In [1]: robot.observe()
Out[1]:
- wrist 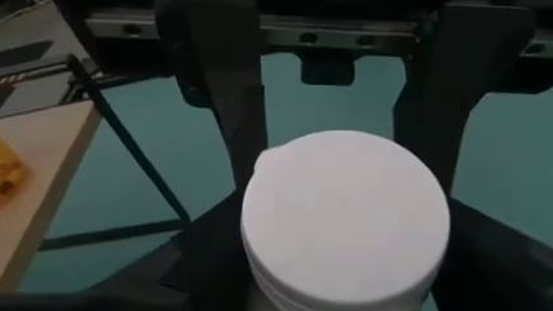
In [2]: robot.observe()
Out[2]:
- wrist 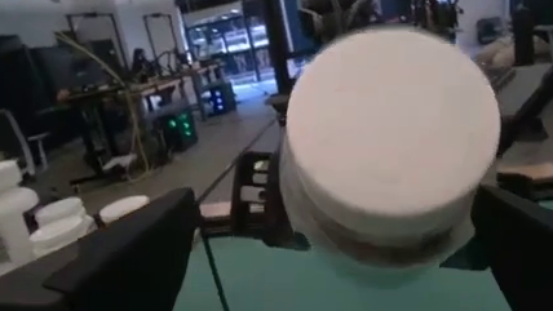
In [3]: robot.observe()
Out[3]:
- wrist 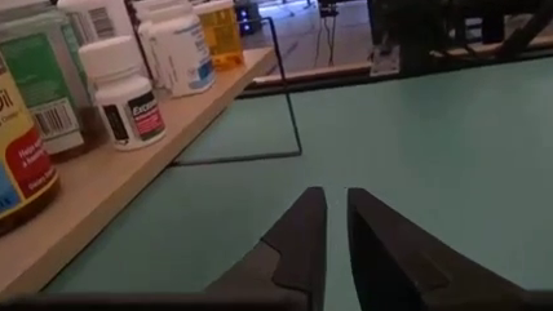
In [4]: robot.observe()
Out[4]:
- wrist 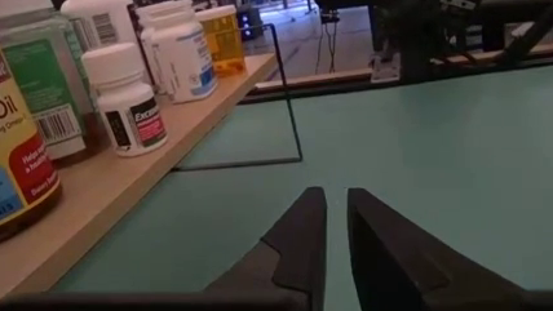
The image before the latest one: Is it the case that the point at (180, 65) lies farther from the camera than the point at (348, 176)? no
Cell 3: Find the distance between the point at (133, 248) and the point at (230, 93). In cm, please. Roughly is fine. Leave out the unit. 20
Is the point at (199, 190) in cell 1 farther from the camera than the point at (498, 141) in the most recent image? no
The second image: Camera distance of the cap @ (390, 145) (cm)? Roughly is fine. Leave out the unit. 10
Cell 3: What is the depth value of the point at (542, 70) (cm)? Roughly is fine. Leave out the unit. 61
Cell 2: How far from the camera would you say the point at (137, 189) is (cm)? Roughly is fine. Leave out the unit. 384
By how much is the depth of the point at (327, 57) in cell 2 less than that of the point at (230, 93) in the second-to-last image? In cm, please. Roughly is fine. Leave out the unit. 27
